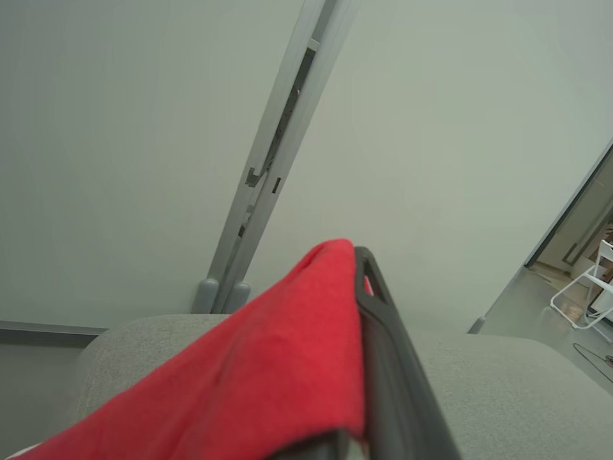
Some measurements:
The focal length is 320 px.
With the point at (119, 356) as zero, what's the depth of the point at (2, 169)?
around 6.3 inches
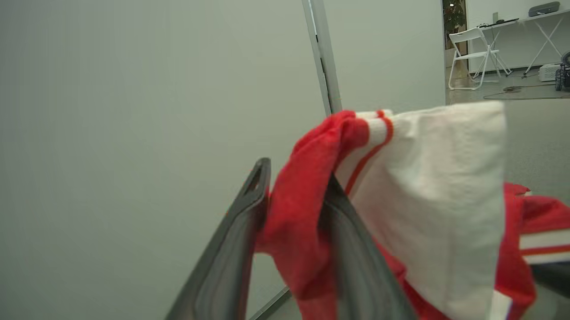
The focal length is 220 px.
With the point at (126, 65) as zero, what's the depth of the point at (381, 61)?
around 19.0 inches
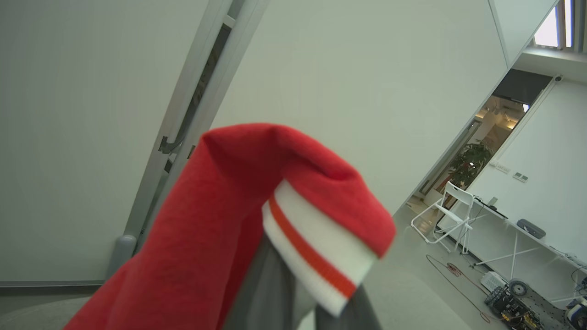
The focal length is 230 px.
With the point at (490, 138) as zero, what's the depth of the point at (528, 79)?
around -22.7 inches
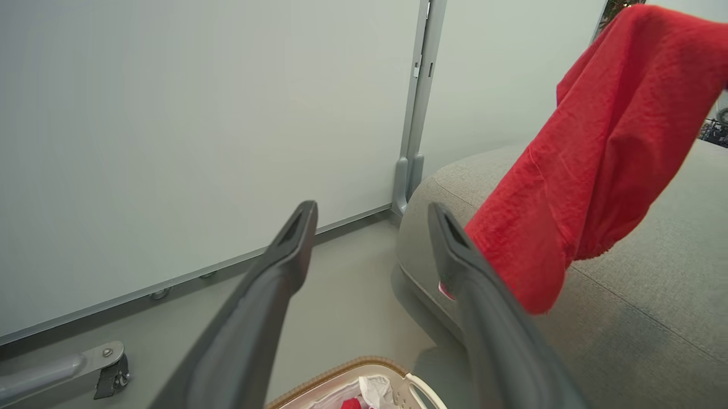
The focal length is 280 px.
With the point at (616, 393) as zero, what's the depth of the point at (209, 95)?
around 6.5 inches
